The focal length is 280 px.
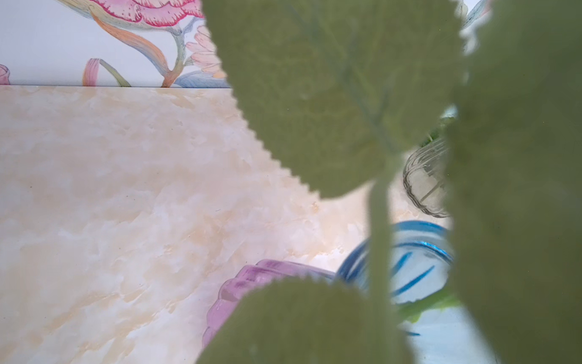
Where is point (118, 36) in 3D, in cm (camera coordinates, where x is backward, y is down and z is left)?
(-31.5, -14.4, 17.8)

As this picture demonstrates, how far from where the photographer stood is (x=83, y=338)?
26.3 centimetres

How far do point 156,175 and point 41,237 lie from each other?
0.328 ft

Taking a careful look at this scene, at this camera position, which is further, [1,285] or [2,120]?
[2,120]

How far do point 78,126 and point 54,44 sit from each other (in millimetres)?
78

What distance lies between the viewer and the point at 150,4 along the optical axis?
292 mm

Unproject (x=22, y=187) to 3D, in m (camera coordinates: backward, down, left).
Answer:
(-0.297, 0.002, 0.242)

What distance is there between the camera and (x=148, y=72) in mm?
362

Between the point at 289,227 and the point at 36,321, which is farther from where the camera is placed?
the point at 289,227

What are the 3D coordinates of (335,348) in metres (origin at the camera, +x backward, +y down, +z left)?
(-0.074, 0.039, -0.012)

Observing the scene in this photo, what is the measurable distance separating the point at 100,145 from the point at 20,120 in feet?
0.240

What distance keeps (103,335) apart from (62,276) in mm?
59

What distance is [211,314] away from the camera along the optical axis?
284 mm

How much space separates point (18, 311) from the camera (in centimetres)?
26.1

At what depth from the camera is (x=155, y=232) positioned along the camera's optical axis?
1.009 ft

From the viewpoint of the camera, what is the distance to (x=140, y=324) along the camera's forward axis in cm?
27.5

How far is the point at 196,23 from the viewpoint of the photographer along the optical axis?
0.319m

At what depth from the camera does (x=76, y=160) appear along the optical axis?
1.042ft

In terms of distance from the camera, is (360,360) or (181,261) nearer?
(360,360)

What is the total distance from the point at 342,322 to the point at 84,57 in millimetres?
378

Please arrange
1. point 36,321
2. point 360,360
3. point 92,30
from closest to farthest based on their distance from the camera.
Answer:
1. point 360,360
2. point 36,321
3. point 92,30

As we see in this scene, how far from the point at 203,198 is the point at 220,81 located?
16.0cm

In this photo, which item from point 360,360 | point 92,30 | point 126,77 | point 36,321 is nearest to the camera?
point 360,360
